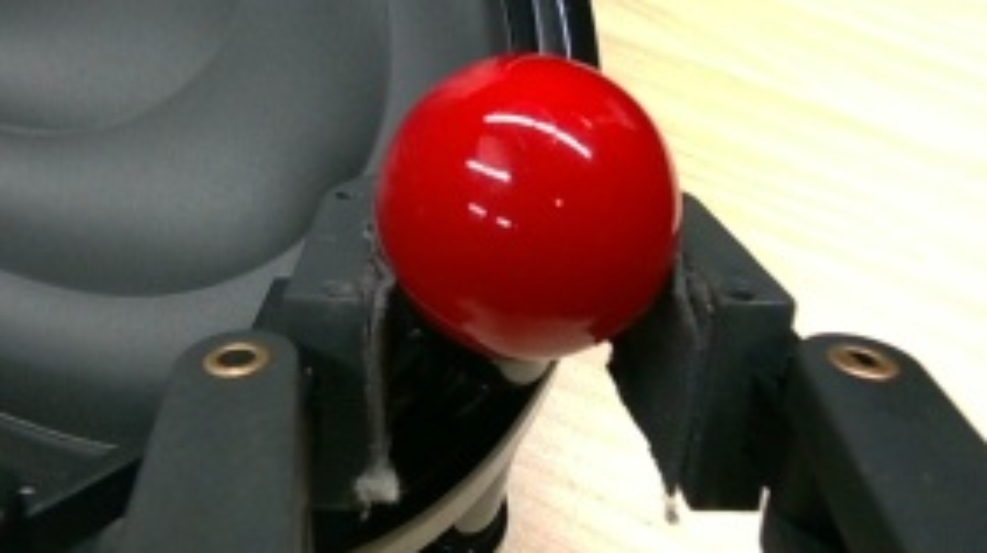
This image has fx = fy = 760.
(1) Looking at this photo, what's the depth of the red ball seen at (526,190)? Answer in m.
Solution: 0.08m, roughly.
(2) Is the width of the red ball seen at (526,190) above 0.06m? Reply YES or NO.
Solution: NO
